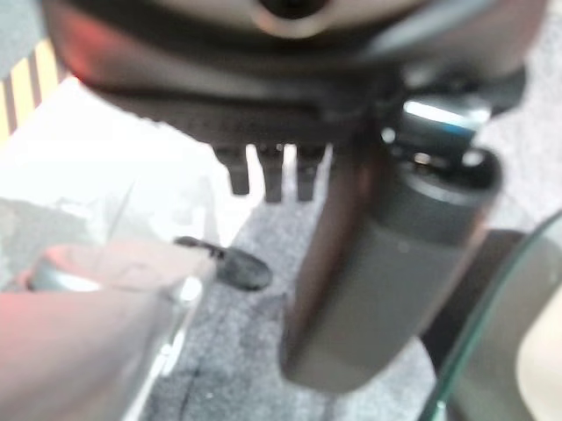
Let me know the depth of pixel (150, 341). I need it in centimeters. Tell me briefly.
=> The distance from the camera to pixel (150, 341) is 14.1 cm.
Let me know the depth of pixel (201, 277). I need it in centimeters. Tell me briefly.
=> The distance from the camera to pixel (201, 277) is 22.6 cm.
Let me know the depth of pixel (135, 220). I need it in centimeters. Tell me briefly.
=> The distance from the camera to pixel (135, 220) is 48.1 cm.
Let me know the depth of pixel (245, 174). I need it in centimeters. Tell me briefly.
=> The distance from the camera to pixel (245, 174) is 14.6 cm.
Let me know the depth of pixel (407, 337). I need it in centimeters. Tell me briefly.
=> The distance from the camera to pixel (407, 337) is 7.0 cm.
Let me know the depth of pixel (250, 309). I need it in centimeters. Tell me briefly.
=> The distance from the camera to pixel (250, 309) is 49.2 cm.
distance from camera to pixel (48, 349) in centimeters? Tell me briefly.
=> Seen from the camera, pixel (48, 349) lies at a depth of 9.0 cm.
